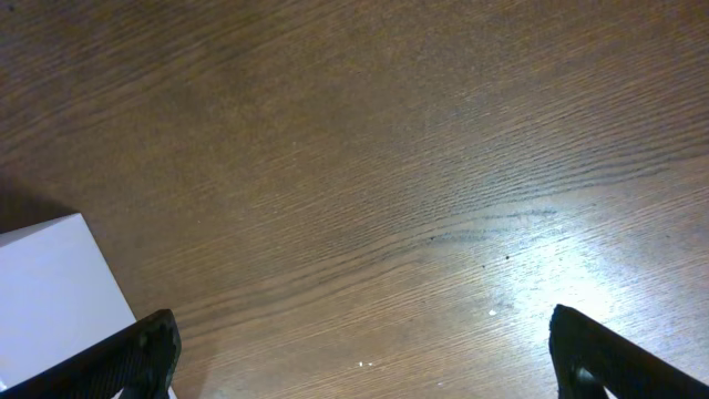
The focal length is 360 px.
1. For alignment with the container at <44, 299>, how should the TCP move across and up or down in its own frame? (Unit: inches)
6.8 in left / 2.5 in down
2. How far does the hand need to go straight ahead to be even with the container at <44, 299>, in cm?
approximately 8.6 cm
